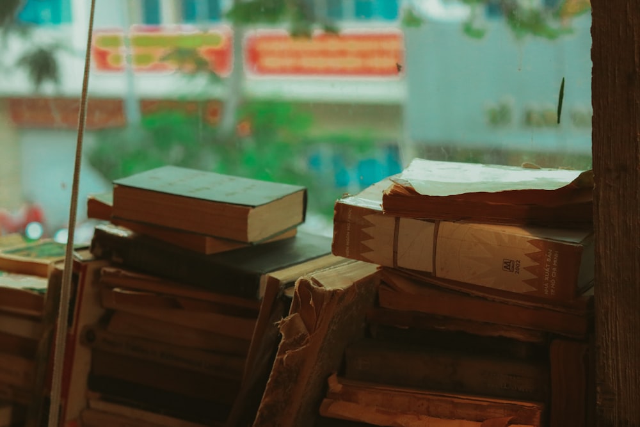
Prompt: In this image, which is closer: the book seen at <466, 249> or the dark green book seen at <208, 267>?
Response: book

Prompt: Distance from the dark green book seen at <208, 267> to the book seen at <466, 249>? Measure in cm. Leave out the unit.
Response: 29.9

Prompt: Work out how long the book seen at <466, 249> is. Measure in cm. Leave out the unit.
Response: 23.1

